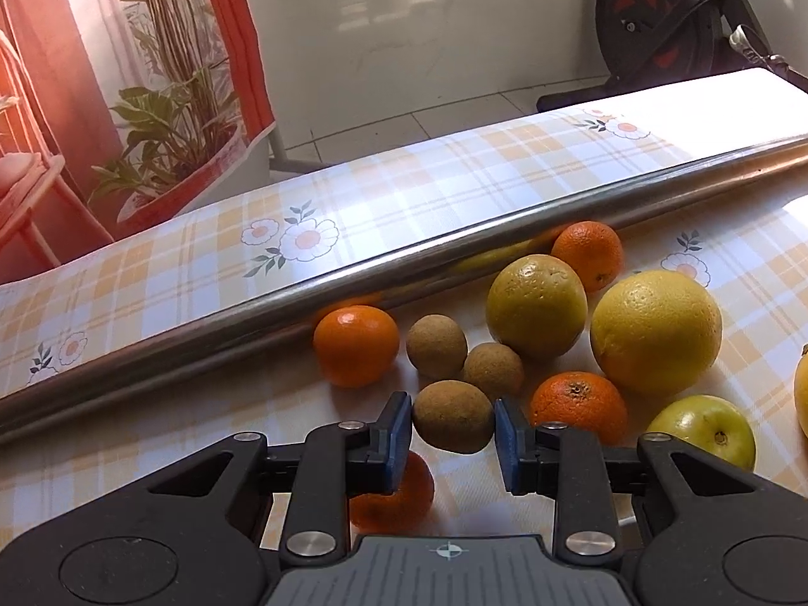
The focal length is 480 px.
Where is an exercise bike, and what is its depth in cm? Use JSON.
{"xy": [662, 22], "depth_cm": 95.3}
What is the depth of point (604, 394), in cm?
17.3
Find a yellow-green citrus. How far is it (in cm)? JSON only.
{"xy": [537, 306], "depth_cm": 19.6}
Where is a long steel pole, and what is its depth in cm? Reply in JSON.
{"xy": [396, 269], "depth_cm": 22.8}
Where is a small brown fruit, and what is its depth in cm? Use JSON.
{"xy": [453, 416], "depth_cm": 14.4}
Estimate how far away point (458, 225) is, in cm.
28.5
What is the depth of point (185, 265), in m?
0.28
